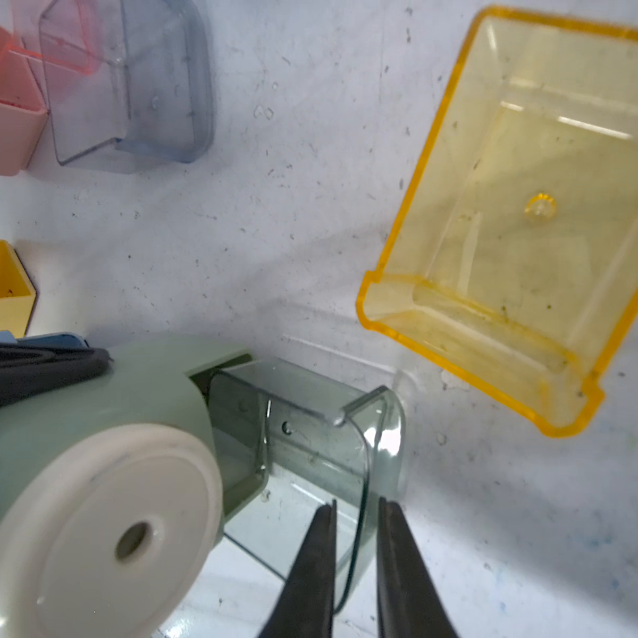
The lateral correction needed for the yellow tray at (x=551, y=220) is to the right.
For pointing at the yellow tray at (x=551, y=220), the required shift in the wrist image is up.
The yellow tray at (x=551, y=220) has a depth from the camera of 3.4 in.
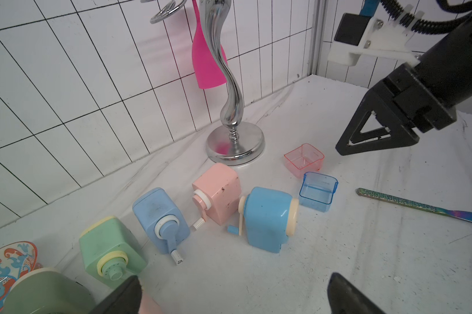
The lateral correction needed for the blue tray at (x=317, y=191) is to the right.
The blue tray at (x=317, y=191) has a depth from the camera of 13.8 in.
